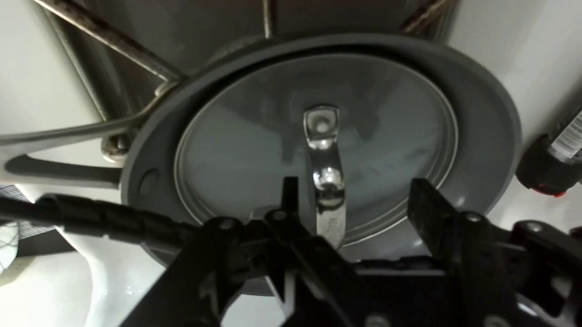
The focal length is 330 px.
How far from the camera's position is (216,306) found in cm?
9.7

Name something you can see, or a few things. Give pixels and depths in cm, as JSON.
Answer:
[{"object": "shiny arched handle", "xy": [328, 177], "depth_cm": 14.5}, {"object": "dark grey pan", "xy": [484, 114], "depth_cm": 15.2}, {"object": "glassy lid", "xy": [273, 132], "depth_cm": 16.1}]

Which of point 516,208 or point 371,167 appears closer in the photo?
point 371,167

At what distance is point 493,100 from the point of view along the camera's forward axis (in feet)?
0.460

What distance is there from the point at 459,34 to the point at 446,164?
0.266 ft

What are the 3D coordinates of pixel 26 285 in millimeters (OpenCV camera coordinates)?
(-426, 193, 535)

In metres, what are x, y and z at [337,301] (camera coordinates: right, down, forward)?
(0.010, 0.030, 0.074)

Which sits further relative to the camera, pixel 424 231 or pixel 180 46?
pixel 180 46

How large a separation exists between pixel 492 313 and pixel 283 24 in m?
0.169

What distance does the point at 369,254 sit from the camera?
0.805 feet

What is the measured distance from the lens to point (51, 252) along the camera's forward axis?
0.565 m

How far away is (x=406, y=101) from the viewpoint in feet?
0.504

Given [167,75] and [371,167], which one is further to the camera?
[371,167]

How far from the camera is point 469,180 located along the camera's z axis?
19.0 cm

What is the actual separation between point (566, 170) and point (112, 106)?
0.329 meters

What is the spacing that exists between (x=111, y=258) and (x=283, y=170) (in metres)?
0.227

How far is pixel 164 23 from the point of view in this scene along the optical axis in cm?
18.4

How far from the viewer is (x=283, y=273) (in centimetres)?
10.5
